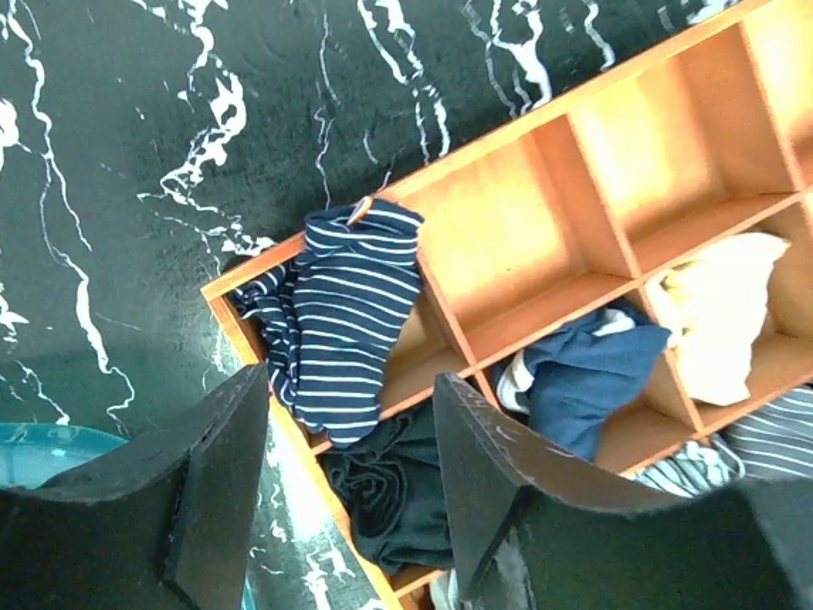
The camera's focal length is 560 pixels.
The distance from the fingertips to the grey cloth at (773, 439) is 24.1 cm.
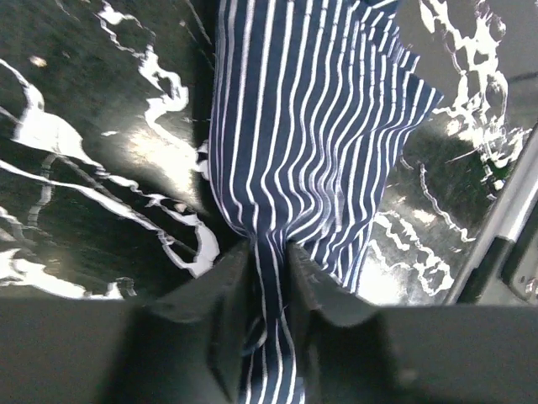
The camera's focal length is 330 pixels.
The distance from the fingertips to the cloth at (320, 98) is 6.9 cm.
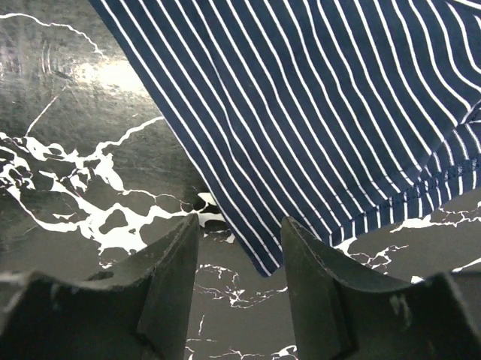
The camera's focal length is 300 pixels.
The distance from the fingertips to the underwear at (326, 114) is 6.6 cm.
